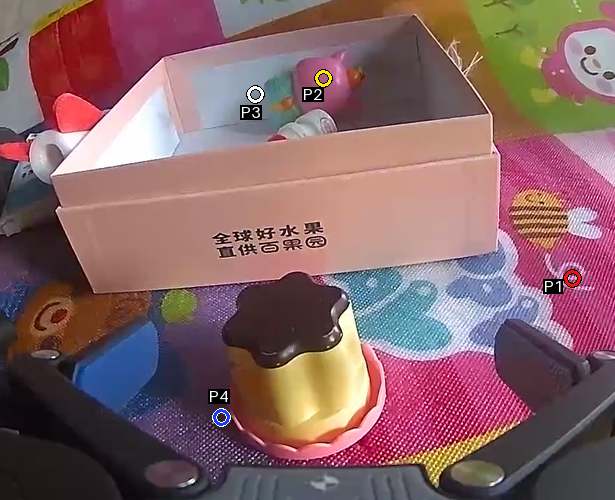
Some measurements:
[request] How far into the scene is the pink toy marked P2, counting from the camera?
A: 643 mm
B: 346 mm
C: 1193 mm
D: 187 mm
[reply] B
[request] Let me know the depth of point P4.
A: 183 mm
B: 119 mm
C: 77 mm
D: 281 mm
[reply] A
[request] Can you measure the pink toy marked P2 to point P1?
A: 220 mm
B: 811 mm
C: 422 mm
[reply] A
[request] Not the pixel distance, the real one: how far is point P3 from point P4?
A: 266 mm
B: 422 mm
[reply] A
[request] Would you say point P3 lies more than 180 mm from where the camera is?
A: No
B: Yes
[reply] B
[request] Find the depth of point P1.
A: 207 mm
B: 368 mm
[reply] A
